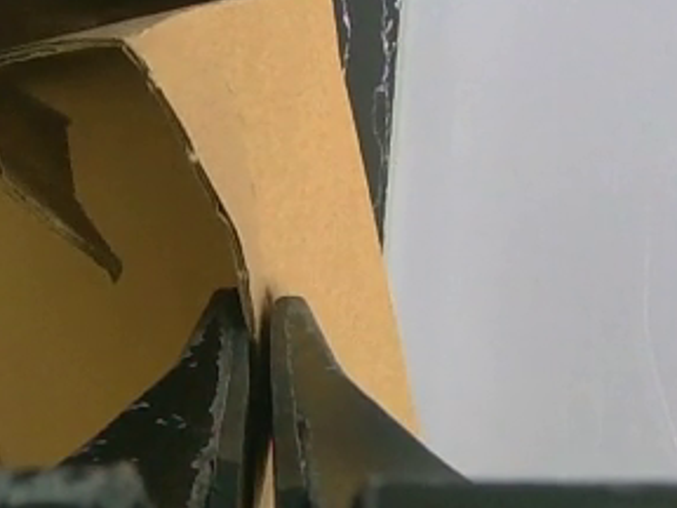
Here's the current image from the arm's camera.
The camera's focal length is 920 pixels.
- How far is the spot at pixel column 266, row 146 from me, looking through this camera? I need it in centimeters. No need to be exact.
= 15
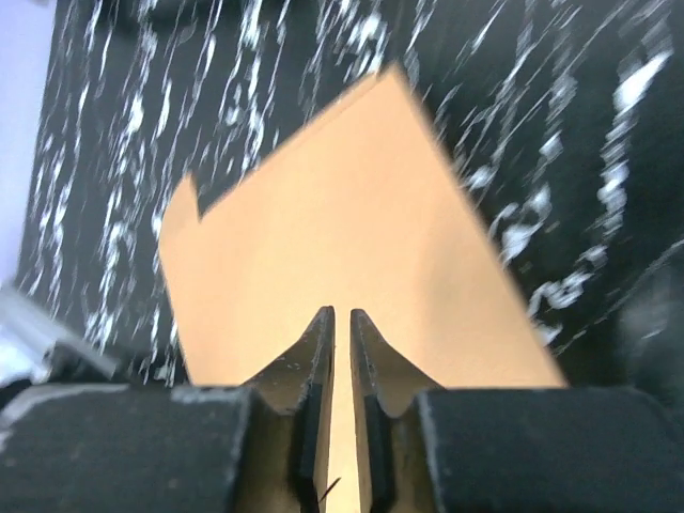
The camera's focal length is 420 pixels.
- How far is the spot at pixel column 216, row 77 from me, looking through this camera? I need it in centimeters. No need to be exact.
= 41
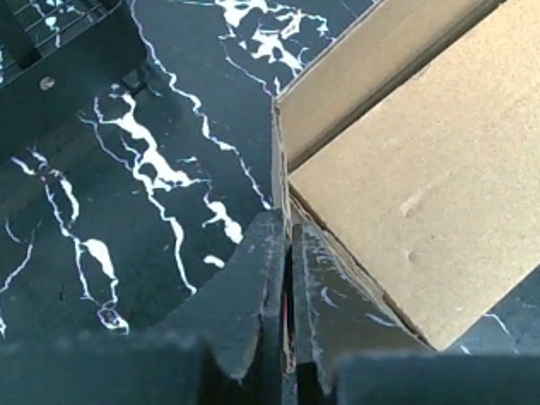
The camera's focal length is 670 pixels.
- How far is the spot at pixel column 395, row 274 from me, looking through this camera? I need it in centimeters. No need to be exact.
= 17
